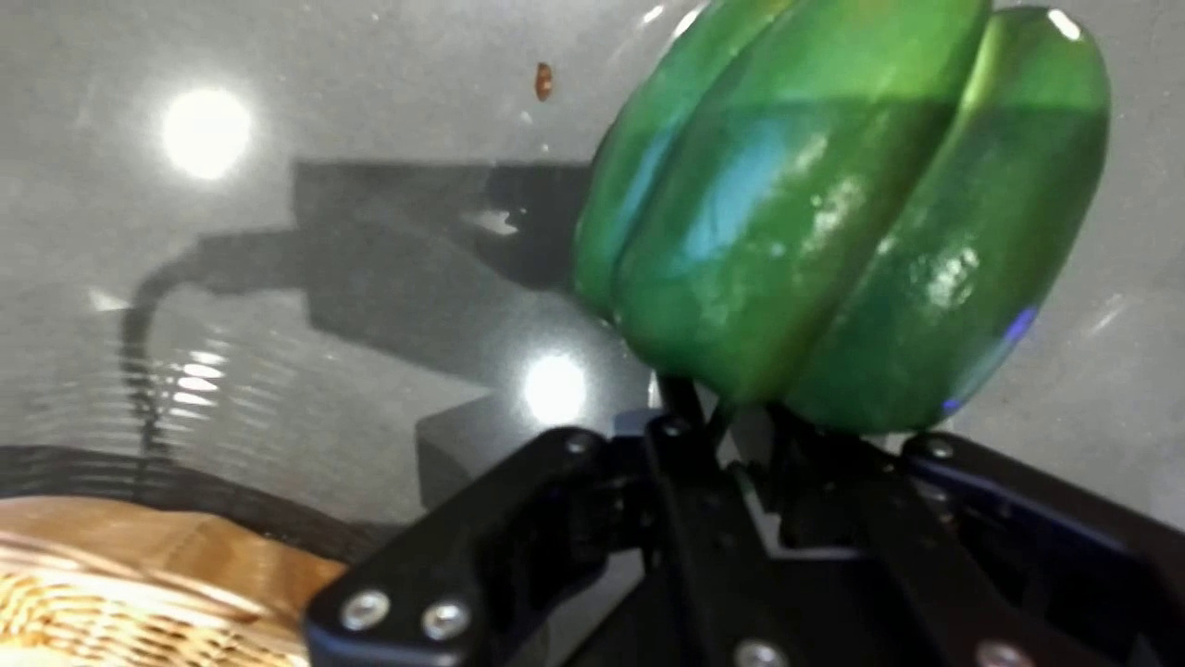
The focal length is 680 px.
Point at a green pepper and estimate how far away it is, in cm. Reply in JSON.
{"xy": [820, 270], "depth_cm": 9.7}
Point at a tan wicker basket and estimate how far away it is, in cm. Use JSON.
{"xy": [142, 586], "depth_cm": 13.3}
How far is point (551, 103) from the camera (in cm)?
16.4
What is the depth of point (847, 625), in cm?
8.4
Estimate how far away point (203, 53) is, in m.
0.154
